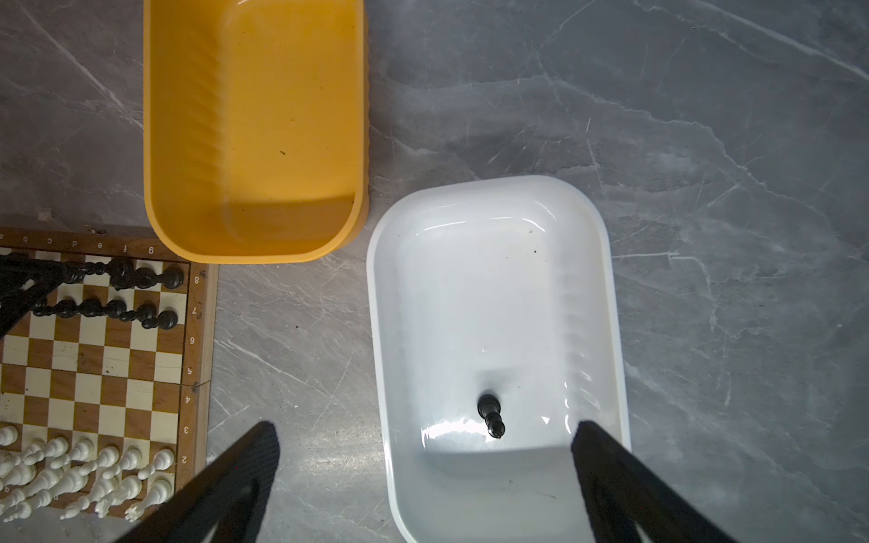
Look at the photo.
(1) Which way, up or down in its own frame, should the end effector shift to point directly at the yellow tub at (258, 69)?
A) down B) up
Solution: B)
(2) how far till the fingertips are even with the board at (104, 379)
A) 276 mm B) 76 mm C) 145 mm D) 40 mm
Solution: C)
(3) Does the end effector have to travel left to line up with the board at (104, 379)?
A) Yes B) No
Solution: A)
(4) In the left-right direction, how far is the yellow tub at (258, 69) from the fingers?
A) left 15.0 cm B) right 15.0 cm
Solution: A)
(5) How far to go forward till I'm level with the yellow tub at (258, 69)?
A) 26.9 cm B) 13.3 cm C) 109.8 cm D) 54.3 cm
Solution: A)
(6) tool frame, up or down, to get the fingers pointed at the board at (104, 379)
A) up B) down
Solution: B)
